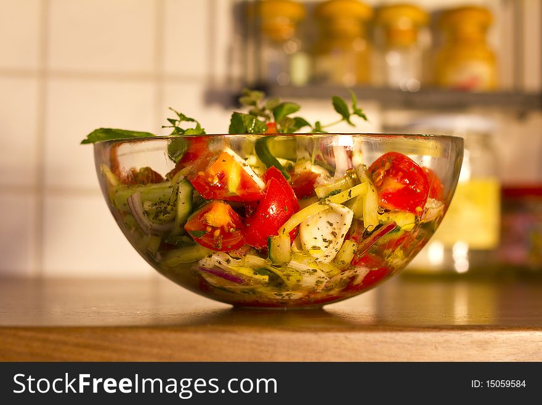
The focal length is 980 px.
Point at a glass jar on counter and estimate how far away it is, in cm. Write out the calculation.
Location: (467, 203)
Edge pixels: (462, 272), (470, 116)
Span in pixels = √((470 - 462)² + (272 - 116)²) = 156 px
Real span ≈ 14.3 cm
Distance from the camera = focal length × real span / span in pixels = 980 × 14.3 / 156 = 89.8 cm
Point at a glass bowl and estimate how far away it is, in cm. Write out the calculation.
Location: (279, 210)
Edge pixels: (111, 212), (446, 208)
Span in pixels = √((446 - 111)² + (212 - 208)²) = 335 px
Real span ≈ 18.4 cm
Distance from the camera = focal length × real span / span in pixels = 980 × 18.4 / 335 = 53.8 cm
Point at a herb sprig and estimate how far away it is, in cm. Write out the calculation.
Location: (282, 114)
Edge pixels: (231, 116), (363, 113)
Span in pixels = √((363 - 231)² + (116 - 113)²) = 132 px
Real span ≈ 7.7 cm
Distance from the camera = focal length × real span / span in pixels = 980 × 7.7 / 132 = 57.2 cm
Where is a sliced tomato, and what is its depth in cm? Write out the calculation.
Location: (225, 177)
Edge pixels: (190, 166), (262, 188)
Span in pixels = √((262 - 190)² + (188 - 166)²) = 75 px
Real span ≈ 4.0 cm
Distance from the camera = focal length × real span / span in pixels = 980 × 4.0 / 75 = 52.3 cm
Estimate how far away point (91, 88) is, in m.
0.942
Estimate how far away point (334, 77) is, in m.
0.907
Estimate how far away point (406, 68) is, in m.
0.943
